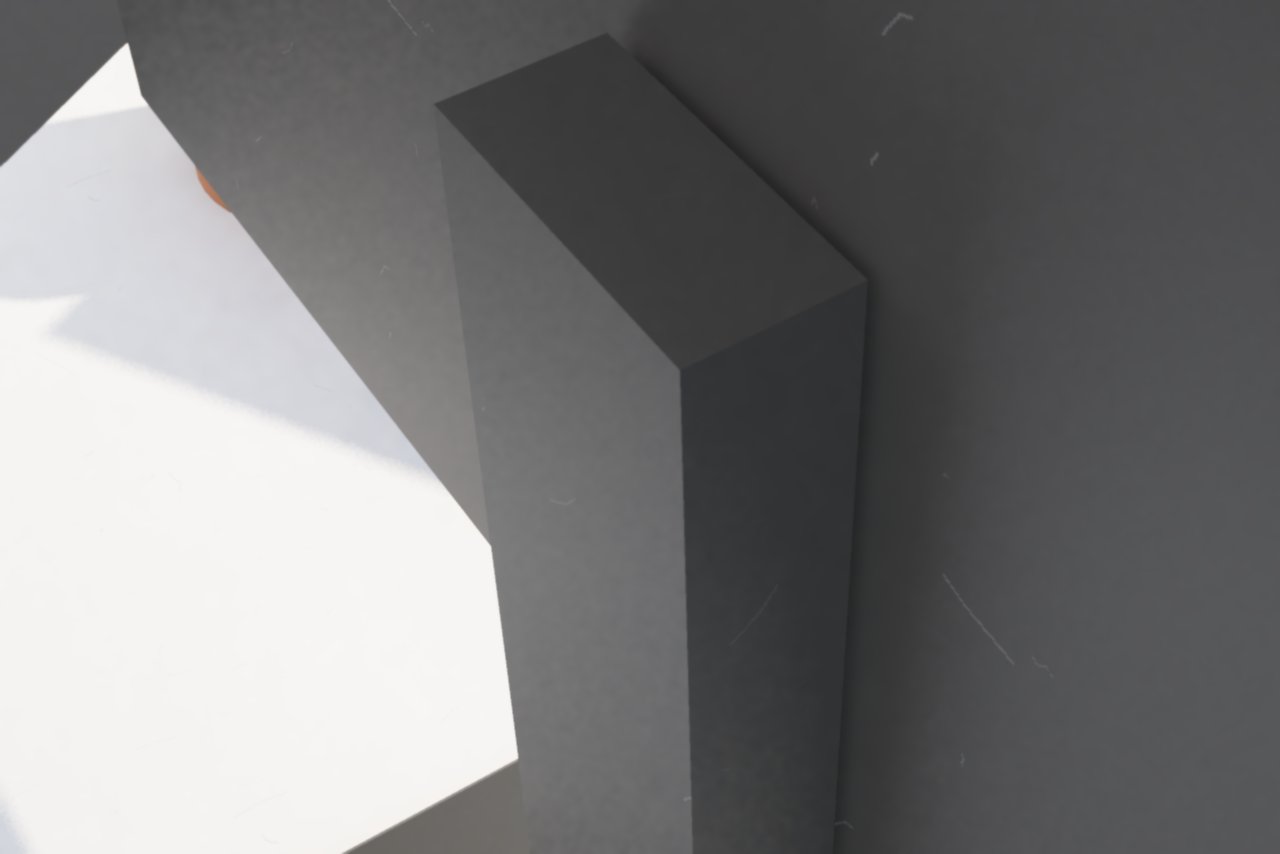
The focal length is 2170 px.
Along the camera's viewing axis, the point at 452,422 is 41 cm out.
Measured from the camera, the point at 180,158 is 70 cm away.
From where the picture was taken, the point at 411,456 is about 61 cm away.
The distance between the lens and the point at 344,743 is 54 cm.
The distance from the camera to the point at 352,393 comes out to 62 cm.
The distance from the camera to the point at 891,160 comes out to 23 cm.
